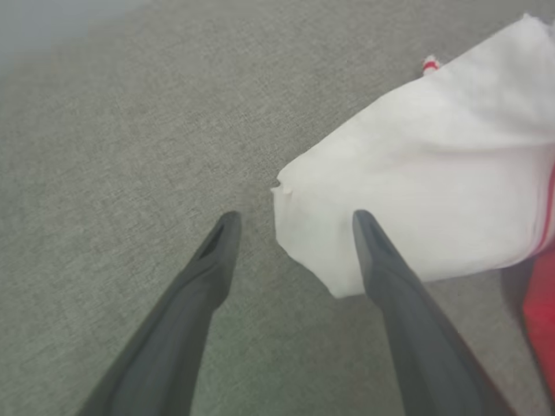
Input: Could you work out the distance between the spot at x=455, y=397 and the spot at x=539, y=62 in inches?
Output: 4.1
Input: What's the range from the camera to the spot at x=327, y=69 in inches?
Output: 6.7
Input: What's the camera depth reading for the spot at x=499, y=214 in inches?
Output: 4.2
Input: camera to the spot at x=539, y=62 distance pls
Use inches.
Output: 3.2
